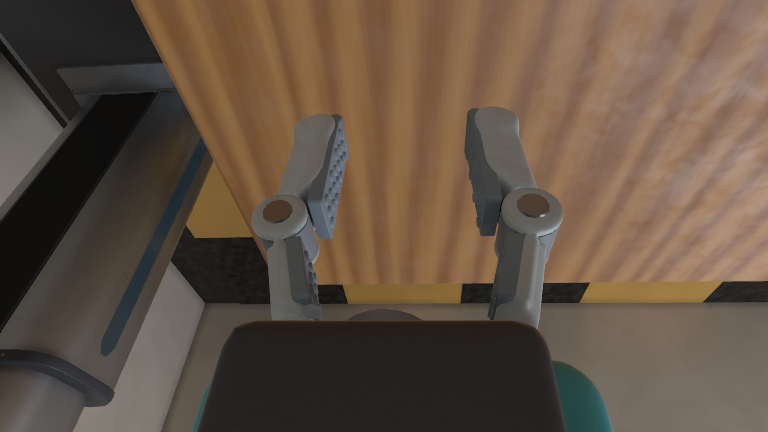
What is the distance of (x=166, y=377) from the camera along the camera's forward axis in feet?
6.580

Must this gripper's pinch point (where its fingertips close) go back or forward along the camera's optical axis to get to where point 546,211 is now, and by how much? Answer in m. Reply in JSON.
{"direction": "back", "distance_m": 0.029}

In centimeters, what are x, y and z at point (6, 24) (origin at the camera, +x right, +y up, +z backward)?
(-79.0, 40.1, -89.5)

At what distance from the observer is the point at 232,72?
16.95 inches

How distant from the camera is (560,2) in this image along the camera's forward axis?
1.201ft

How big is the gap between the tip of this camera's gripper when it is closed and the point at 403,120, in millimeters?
359

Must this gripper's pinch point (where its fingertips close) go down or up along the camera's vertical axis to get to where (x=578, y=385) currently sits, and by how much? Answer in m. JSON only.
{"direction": "down", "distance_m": 0.039}

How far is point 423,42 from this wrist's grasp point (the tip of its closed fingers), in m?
0.316

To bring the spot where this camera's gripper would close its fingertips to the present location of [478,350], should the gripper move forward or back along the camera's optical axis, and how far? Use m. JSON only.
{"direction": "back", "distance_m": 0.081}

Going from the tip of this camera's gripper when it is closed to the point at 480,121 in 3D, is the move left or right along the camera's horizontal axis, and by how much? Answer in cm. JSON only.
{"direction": "right", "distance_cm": 2.0}

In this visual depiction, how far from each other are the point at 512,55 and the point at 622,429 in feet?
6.452

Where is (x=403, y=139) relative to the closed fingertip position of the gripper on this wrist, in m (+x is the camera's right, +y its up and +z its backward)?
(0.016, 0.070, -0.369)

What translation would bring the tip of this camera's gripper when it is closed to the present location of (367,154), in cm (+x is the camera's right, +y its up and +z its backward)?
(-2.5, 5.6, -38.8)

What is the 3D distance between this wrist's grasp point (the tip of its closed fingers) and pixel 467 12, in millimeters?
311

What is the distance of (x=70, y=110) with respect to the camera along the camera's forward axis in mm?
1059

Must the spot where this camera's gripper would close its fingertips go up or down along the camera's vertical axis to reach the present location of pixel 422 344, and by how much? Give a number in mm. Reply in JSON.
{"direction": "down", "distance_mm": 29}

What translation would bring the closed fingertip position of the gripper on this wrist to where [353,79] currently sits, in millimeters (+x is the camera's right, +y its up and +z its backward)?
(-37, 121, -312)

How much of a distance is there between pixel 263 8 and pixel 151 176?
1.909 ft

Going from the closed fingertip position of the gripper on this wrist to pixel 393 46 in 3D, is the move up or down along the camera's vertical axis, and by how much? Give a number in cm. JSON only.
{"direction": "up", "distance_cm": 14.3}

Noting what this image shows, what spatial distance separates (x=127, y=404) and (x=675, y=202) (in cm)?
201.0
